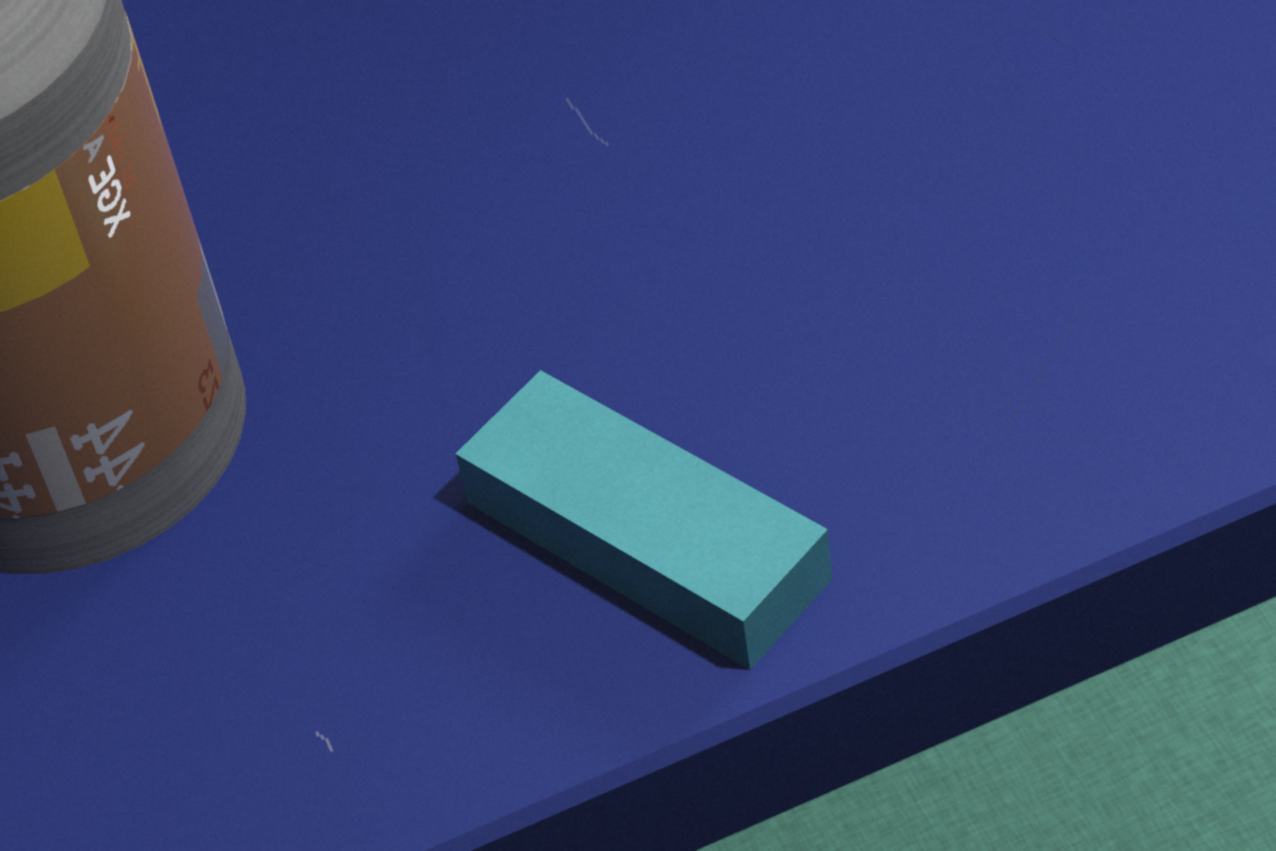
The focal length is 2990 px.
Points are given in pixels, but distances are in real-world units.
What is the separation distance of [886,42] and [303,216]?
0.367 ft

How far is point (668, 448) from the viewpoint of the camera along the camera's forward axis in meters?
0.48

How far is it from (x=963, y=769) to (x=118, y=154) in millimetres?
1049

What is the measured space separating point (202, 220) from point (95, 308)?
88mm

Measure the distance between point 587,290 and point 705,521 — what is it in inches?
2.67

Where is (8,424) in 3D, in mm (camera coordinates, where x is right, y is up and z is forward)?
(-98, 0, 464)

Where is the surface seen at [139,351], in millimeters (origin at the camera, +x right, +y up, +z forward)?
(-78, 12, 468)

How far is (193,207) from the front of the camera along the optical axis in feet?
1.78

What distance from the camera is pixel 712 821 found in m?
0.47

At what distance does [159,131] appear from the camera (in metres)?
0.46

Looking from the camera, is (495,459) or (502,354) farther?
(502,354)

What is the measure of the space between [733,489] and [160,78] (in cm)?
16.2

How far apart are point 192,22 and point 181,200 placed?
4.35 inches

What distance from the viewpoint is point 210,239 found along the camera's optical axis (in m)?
0.54

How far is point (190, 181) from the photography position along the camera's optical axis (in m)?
0.55

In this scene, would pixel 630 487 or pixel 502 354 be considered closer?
pixel 630 487

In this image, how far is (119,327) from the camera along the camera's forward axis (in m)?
0.46

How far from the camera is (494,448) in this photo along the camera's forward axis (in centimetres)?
48.2

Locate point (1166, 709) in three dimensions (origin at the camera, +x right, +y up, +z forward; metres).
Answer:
(0.258, -0.139, 1.457)

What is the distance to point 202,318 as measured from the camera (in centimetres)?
48.4
